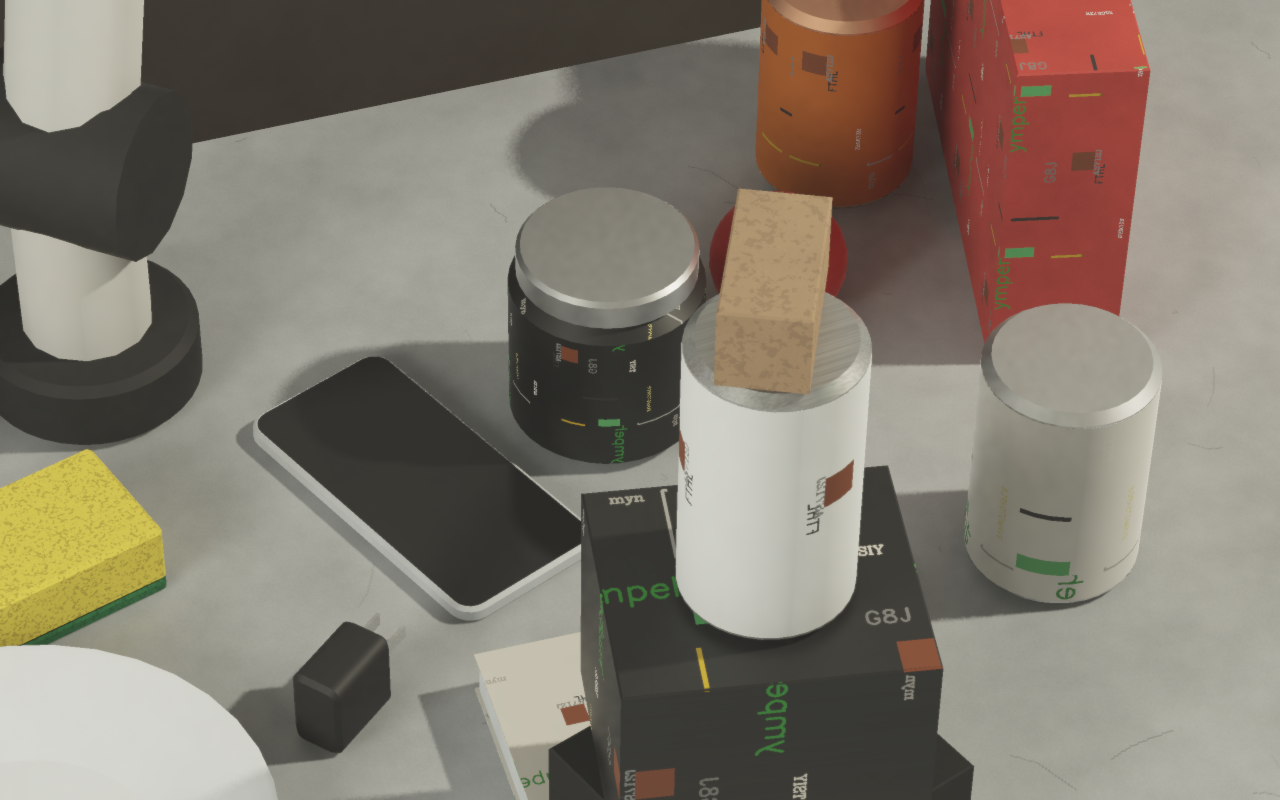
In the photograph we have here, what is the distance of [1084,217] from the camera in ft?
5.729

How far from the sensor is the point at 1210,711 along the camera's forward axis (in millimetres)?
1651

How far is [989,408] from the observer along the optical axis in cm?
164.2

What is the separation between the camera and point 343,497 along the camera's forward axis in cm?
172.3

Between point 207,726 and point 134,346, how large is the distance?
21.4cm

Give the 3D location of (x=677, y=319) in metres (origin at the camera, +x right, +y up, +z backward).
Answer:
(0.016, 0.034, -1.707)

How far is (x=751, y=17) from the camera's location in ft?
7.835

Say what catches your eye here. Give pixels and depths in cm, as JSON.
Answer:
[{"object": "can", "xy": [1061, 452], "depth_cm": 162.9}]

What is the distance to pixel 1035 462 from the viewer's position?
1637 mm

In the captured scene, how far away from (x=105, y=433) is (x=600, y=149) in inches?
11.72

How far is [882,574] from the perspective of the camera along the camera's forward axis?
1484 mm

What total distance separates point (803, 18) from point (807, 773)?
1.476ft

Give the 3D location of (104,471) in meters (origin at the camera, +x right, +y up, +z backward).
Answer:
(-0.225, -0.030, -1.695)

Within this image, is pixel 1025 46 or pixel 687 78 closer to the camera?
pixel 1025 46

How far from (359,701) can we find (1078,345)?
32.7cm

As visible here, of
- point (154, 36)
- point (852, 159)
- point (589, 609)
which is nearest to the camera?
point (589, 609)

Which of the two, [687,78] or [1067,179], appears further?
[687,78]

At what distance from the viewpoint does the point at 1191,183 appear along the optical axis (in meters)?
1.895
